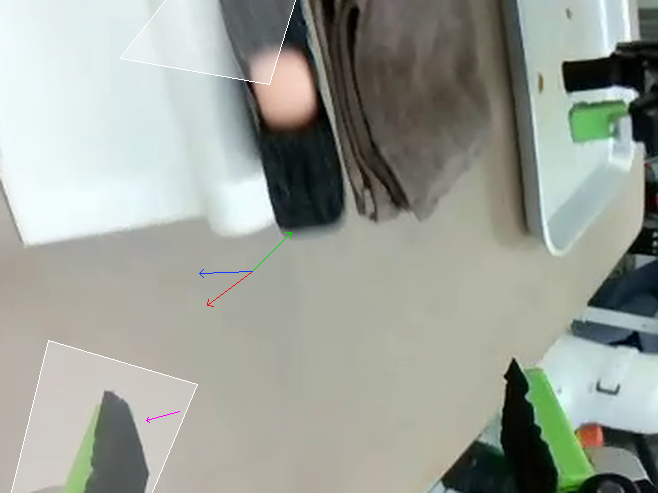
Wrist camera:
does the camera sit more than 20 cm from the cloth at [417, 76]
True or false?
true
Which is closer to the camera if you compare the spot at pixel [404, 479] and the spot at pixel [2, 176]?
That would be the spot at pixel [2, 176].
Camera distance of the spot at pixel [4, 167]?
It's roughly 24.9 cm from the lens.
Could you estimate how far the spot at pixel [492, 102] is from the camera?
Somewhere near 54.2 cm.
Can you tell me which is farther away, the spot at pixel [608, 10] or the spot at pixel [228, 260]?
The spot at pixel [608, 10] sits farther back.
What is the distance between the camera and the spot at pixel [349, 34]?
Around 38.3 cm.
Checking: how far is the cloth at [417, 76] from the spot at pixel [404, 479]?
About 31.8 cm apart.
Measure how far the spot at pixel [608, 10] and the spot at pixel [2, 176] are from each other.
I'd say 71.3 cm.
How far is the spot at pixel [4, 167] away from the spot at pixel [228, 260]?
~13.6 cm
